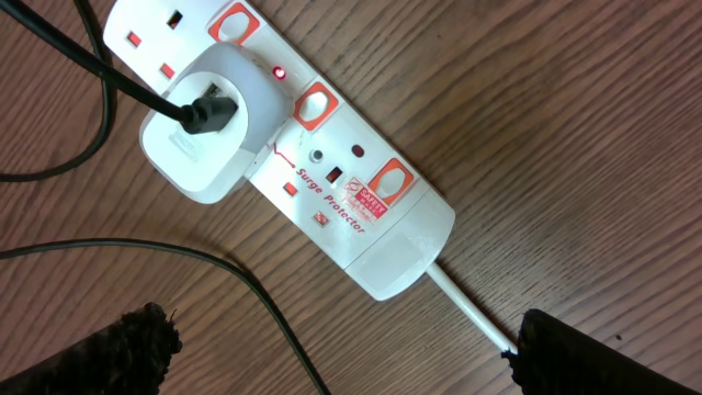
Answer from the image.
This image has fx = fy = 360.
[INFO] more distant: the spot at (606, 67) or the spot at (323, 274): the spot at (323, 274)
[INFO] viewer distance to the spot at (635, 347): 21.4 centimetres
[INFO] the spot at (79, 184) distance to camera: 23.0 centimetres
